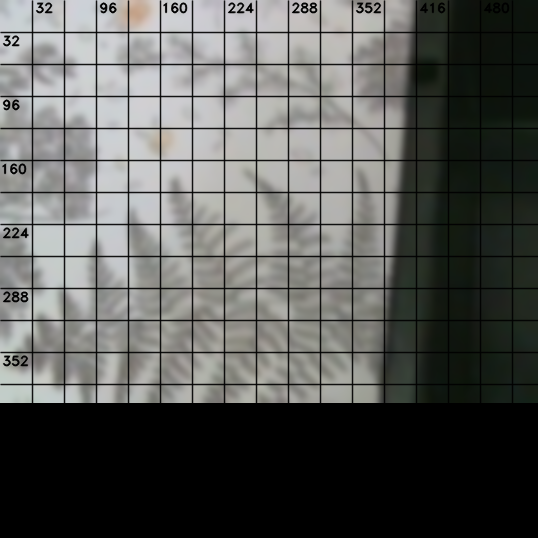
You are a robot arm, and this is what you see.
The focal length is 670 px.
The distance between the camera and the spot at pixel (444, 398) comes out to 15 centimetres.
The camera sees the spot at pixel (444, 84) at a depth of 15 centimetres.
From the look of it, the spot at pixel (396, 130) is 24 centimetres from the camera.
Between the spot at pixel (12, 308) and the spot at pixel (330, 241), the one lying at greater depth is the spot at pixel (12, 308).
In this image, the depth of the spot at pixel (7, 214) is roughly 28 centimetres.
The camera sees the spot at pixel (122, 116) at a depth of 28 centimetres.
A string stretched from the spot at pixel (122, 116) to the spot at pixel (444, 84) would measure 17 centimetres.
